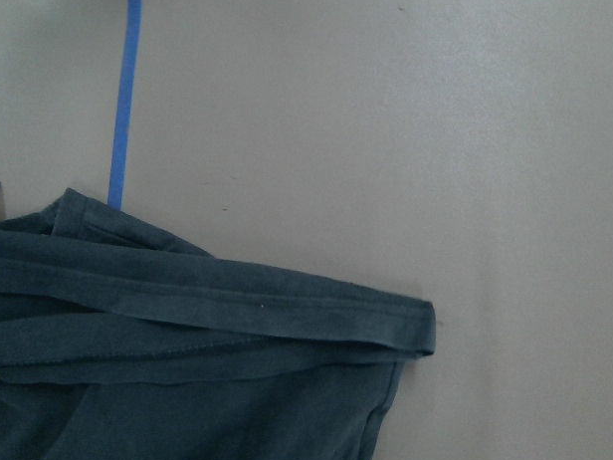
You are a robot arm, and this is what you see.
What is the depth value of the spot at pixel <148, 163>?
30.3 cm.

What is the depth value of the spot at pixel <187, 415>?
26.5 cm.

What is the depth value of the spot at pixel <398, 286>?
27.3 cm.

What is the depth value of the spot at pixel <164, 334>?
27.1 cm.

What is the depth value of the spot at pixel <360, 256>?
27.9 cm.

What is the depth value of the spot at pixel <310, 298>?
26.7 cm.

